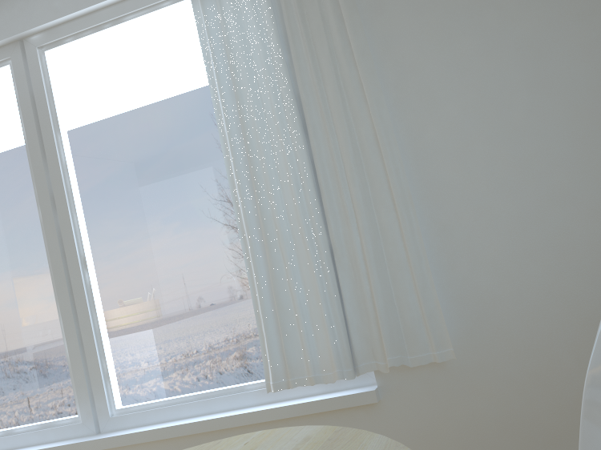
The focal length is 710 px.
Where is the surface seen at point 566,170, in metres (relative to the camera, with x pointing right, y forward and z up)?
(0.99, 2.61, 0.20)

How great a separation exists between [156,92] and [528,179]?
169cm

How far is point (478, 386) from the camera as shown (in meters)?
2.73

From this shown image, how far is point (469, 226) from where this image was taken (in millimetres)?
2724

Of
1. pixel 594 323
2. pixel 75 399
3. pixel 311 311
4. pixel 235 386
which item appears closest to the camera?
pixel 594 323

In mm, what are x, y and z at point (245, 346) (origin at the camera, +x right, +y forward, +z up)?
(-239, 3135, -529)

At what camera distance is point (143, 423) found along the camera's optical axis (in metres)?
3.27

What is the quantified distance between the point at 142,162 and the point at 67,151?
409mm

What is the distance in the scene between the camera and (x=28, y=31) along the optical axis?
3377 mm

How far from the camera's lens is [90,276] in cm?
337

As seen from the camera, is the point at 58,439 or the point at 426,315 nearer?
the point at 426,315

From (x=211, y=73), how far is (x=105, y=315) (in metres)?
1.24

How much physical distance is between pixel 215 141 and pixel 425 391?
1389mm

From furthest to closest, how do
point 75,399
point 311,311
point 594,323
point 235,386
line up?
point 75,399 > point 235,386 > point 311,311 > point 594,323

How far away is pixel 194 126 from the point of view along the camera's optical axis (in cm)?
320

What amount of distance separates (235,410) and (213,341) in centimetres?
31

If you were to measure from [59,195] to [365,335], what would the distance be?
1623mm

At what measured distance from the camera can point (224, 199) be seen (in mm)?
3154

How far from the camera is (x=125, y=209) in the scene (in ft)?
10.9

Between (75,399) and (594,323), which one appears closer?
(594,323)

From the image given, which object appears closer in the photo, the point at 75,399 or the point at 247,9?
the point at 247,9

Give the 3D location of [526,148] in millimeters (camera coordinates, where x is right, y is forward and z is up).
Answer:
(856, 2649, 289)

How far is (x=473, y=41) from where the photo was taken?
2.70m
